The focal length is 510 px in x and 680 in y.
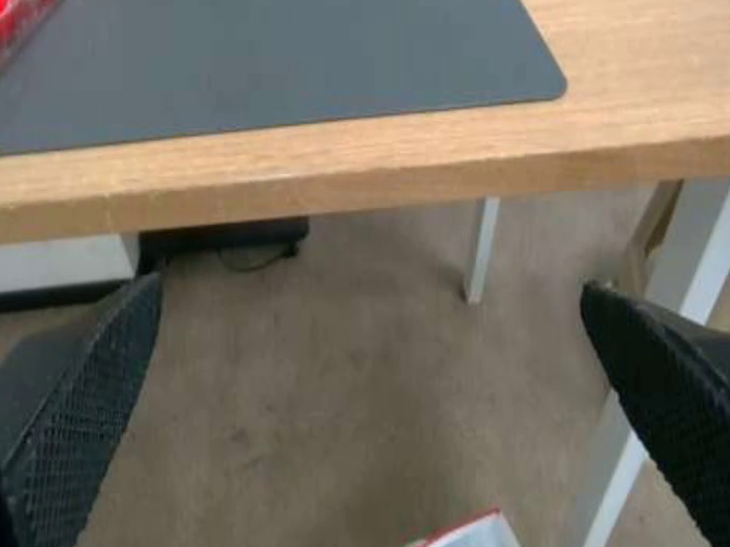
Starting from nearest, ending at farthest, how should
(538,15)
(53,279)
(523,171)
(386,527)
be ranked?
(523,171), (538,15), (386,527), (53,279)

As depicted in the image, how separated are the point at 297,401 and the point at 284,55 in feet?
2.572

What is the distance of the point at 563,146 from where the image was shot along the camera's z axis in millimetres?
261

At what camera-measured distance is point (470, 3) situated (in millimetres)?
358

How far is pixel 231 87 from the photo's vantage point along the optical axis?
12.16 inches

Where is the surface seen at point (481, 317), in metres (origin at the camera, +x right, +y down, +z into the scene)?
(0.260, 0.074, 1.169)

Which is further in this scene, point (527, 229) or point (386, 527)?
point (527, 229)

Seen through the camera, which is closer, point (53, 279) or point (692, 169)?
point (692, 169)

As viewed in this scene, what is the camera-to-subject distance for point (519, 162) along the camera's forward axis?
0.853 feet

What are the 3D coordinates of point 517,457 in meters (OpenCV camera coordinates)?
(0.282, 0.257, 0.976)

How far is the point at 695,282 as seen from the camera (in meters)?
0.406

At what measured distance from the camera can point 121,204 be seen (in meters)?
0.256

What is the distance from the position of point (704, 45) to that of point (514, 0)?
4.46 inches

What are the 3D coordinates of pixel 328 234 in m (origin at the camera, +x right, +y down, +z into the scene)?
(-0.095, -0.075, 1.322)

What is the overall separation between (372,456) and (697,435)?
0.923 m

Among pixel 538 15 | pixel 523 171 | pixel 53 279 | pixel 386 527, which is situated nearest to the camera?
pixel 523 171

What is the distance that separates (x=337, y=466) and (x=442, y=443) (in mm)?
204

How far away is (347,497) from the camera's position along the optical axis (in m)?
0.934

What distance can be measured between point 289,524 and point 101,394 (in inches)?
34.66

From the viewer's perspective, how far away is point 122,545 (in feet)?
2.866

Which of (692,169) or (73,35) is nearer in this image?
(692,169)

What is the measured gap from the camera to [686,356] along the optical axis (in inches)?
3.72

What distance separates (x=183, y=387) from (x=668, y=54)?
3.205ft
